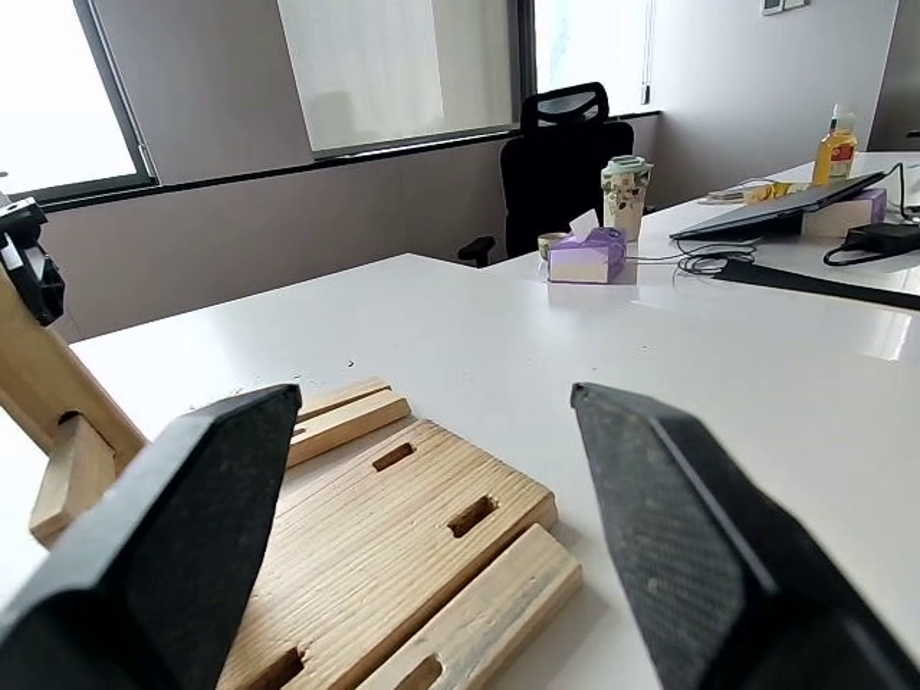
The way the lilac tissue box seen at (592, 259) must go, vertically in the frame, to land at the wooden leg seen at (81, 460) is down.
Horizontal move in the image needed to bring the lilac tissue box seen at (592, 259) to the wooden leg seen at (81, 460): left.
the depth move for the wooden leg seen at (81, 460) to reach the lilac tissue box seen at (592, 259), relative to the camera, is farther
